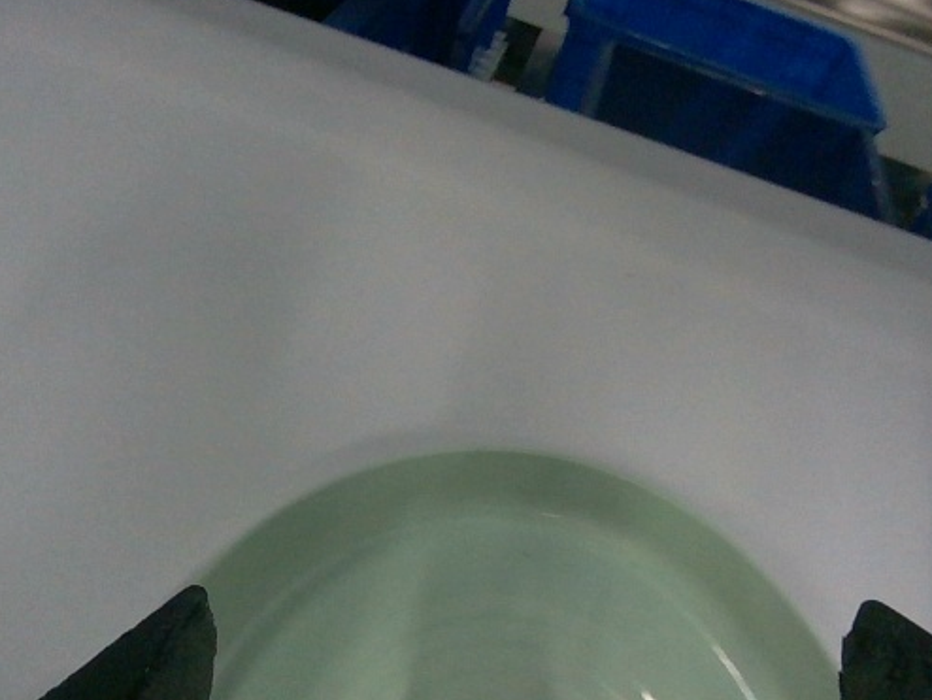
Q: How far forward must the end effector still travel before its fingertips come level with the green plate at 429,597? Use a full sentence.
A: The axial distance from the jaws to the green plate at 429,597 is 0.073 m.
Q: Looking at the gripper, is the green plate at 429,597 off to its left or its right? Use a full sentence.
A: To bring the tool in line with the green plate at 429,597, nudge it left.
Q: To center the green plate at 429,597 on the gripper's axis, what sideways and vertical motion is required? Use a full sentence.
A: The gripper should go 0.019 m to the left and 0.061 m down.
